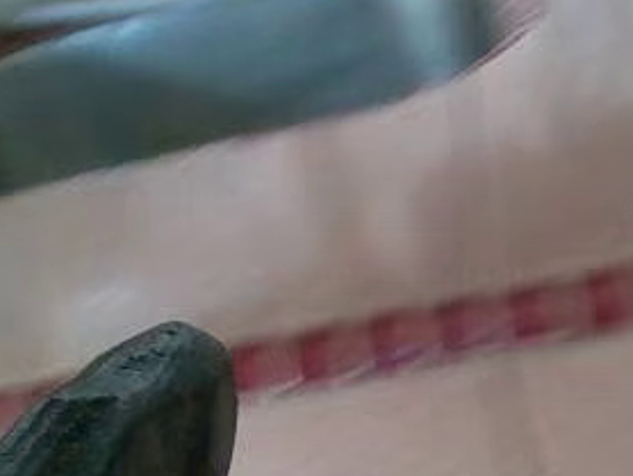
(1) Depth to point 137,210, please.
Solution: 13.2 in
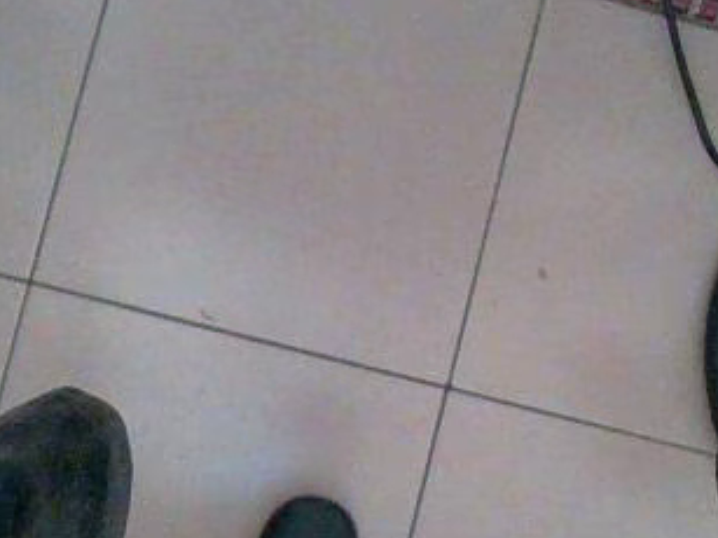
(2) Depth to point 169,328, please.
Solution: 26.1 in
